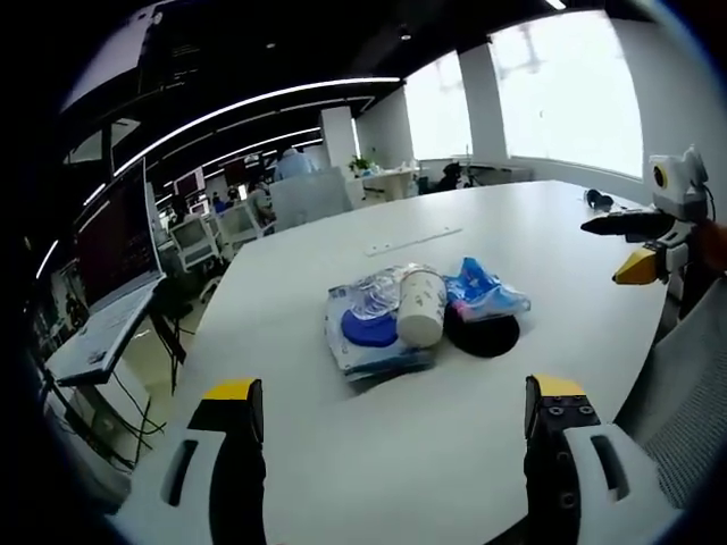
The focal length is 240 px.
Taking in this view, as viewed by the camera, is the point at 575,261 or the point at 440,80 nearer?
the point at 575,261

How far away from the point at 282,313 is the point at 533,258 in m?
0.528

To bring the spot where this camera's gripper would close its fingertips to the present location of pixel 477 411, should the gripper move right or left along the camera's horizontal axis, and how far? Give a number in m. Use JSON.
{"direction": "right", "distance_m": 0.094}

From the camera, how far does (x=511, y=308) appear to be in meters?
0.273

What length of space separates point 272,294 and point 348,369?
0.332m

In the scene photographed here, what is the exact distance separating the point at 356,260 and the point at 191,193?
3.189 m

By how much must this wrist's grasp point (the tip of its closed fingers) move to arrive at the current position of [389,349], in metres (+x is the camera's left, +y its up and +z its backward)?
(-0.006, -0.037, -0.172)

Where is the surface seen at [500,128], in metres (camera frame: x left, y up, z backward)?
(-1.386, 1.838, -2.266)

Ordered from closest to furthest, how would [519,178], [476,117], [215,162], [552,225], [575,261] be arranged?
1. [575,261]
2. [552,225]
3. [519,178]
4. [476,117]
5. [215,162]

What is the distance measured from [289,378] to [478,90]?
3504 mm

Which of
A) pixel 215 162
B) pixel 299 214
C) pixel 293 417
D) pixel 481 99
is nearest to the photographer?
pixel 293 417

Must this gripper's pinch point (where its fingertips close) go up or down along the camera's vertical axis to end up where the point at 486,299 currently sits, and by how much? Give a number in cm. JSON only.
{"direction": "up", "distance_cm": 2.7}

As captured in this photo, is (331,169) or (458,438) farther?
(331,169)

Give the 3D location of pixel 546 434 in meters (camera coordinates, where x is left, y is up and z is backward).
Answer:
(-0.057, -0.054, -0.057)

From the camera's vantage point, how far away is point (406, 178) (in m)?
3.475

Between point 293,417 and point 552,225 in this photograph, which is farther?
point 552,225

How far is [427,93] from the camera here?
316.9cm

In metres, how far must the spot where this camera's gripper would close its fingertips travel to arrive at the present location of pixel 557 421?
0.092

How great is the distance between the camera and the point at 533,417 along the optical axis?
2.95 inches

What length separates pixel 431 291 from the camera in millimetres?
286

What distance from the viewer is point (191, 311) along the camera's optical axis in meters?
2.112

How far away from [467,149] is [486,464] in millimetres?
3615

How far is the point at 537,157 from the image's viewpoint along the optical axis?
6.702 ft

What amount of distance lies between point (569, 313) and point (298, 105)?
5.670m

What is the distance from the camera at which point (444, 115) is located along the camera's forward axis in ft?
10.110

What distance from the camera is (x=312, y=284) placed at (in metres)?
0.501

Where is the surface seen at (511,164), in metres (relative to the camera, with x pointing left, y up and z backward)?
(-1.495, 1.383, -2.353)
